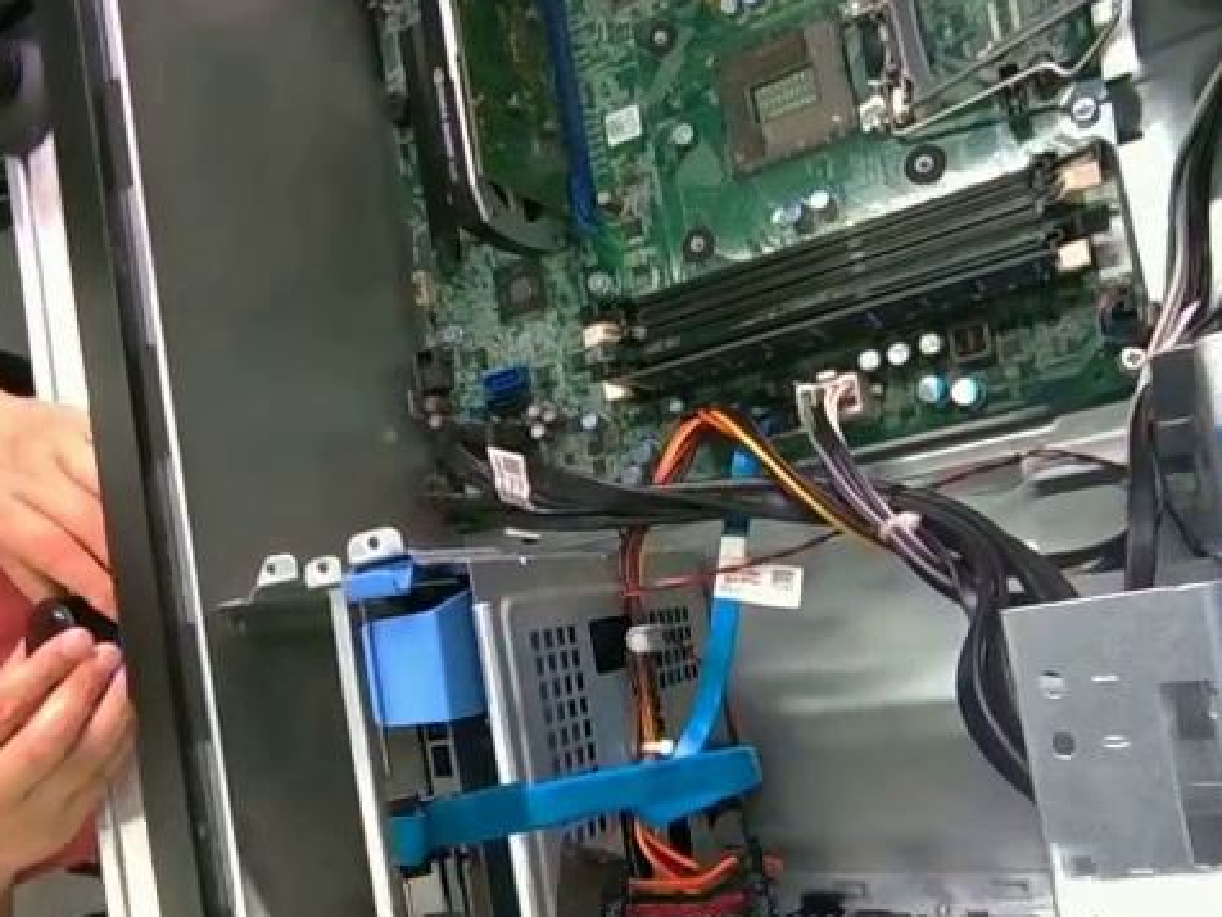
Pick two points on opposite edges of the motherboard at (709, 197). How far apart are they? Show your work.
Physical span ≈ 25.1 cm
Opposite edges: (410, 218), (1112, 171)
Span in the image = √((1112 − 410)² + (218 − 171)²) = 704 px
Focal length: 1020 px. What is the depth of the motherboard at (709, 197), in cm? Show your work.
Distance from the camera = focal length × physical span / span in the image = 1020 × 25.1 / 704 = 36.4 cm
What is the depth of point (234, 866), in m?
0.269
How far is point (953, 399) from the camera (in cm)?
30.2
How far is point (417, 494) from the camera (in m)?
0.393
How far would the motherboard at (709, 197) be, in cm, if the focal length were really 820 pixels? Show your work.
Distance from the camera = focal length × physical span / span in the image = 820 × 25.1 / 704 = 29.2 cm
